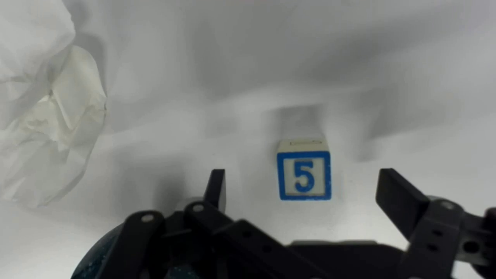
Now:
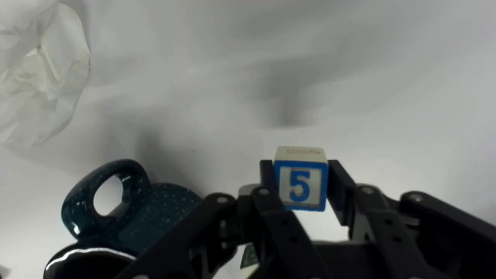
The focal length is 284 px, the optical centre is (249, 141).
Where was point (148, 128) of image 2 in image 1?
[170, 178]
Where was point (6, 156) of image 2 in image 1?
[14, 210]
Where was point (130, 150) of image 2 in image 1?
[148, 201]
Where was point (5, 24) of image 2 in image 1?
[15, 70]
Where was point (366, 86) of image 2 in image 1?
[432, 124]
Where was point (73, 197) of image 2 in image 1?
[82, 273]
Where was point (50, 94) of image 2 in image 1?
[61, 144]
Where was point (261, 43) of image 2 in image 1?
[301, 79]
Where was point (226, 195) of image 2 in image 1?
on the gripper
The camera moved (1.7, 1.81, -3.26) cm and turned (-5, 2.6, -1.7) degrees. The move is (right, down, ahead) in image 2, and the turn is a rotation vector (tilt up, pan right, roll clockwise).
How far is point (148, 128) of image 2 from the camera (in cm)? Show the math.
In image 1: (170, 178)
Lens distortion: small
Without the rotation = (170, 178) rotated by (5, -2.6, 1.7) degrees = (156, 151)
Shift in y = 151 − 128 = 23 px
Pixels from centre = 151 − 141 = 10 px
Depth = (focal length × move down − pixels from centre × move ahead) ÷ shift = (284 × 1.81 − 10 × (-3.26)) ÷ 23 = (514.04 − (-32.6)) ÷ 23 = 546.64 ÷ 23 = 23.8 cm
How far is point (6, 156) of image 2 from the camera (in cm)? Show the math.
In image 1: (14, 210)
Lens distortion: small
Without the rotation = (14, 210) rotated by (5, -2.6, 1.7) degrees = (-6, 179)
Shift in y = 179 − 156 = 23 px
Pixels from centre = 179 − 141 = 38 px
Depth = (focal length × move down − pixels from centre × move ahead) ÷ shift = (284 × 1.81 − 38 × (-3.26)) ÷ 23 = (514.04 − (-123.88)) ÷ 23 = 637.92 ÷ 23 = 27.7 cm
